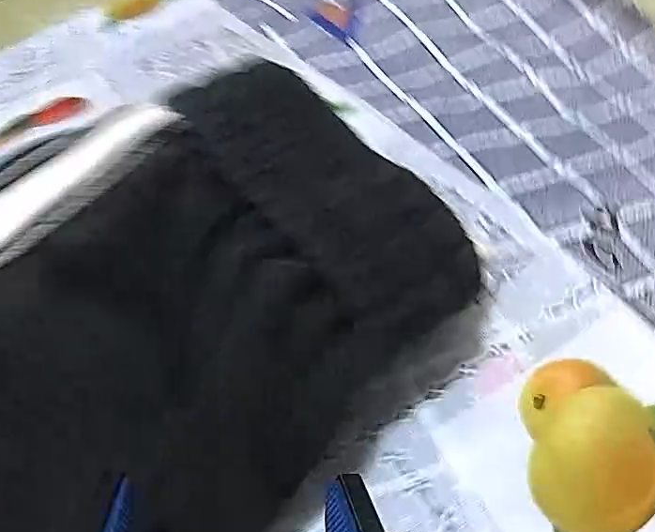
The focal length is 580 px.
Give the pixel coordinates of the grey checked cloth.
Answer: 593,115
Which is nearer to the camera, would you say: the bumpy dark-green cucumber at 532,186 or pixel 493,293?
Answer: I can't answer that: there isn't a bumpy dark-green cucumber in the photo.
